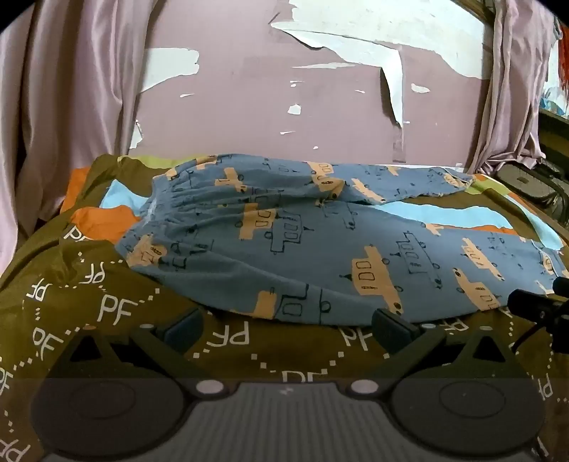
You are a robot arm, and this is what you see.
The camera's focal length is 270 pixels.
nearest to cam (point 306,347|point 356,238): point 306,347
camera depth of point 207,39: 36.1 cm
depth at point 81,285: 18.9 cm
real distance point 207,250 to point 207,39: 41.4 cm
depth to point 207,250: 22.9 cm
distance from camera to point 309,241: 28.6 cm
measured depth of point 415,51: 44.9 cm
